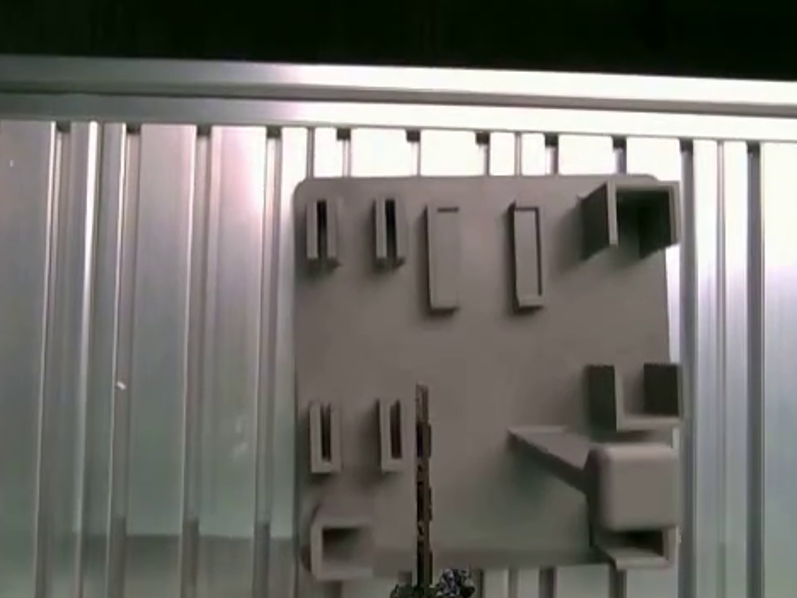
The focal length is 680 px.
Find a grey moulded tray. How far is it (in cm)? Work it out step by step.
Location: (508, 293)
Edges: (485, 178), (492, 566)
Apparent size = √((492 − 485)² + (566 − 178)²) = 388 px
Real size ≈ 21.4 cm
Depth = focal length × real size / apparent size = 680 × 21.4 / 388 = 37.5 cm
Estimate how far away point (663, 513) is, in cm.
23.3
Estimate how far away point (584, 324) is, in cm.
37.4
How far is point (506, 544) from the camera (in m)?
0.370
